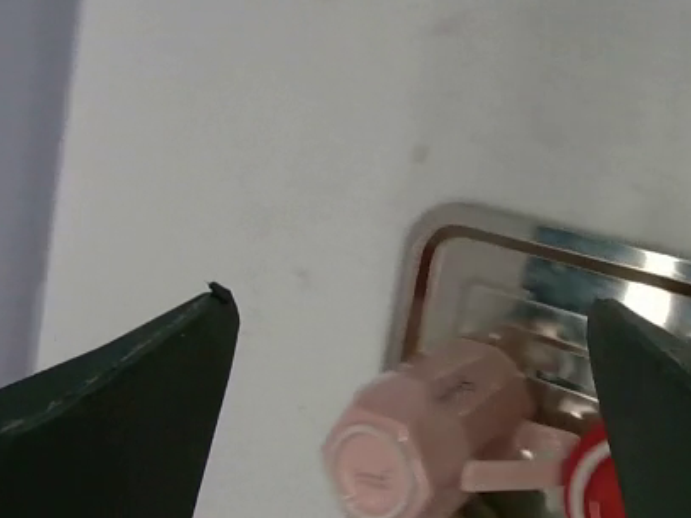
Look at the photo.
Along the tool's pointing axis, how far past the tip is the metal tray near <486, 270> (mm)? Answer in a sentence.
Moving straight along its axis, the tool tip reaches the level of the metal tray near <486, 270> after 155 mm.
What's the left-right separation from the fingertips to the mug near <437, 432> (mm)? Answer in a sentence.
The left-right offset of the mug near <437, 432> with respect to the end effector is 7 mm right.
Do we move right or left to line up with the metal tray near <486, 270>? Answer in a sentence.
From the hand's current position, the metal tray near <486, 270> is to the right.
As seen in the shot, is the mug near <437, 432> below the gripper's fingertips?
Yes.
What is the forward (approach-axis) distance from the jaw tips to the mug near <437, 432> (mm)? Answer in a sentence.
Only counting the approach direction, the mug near <437, 432> is forward of the fingertip plane by 46 mm.
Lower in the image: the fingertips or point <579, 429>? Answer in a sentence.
Point <579, 429> is lower in the image.
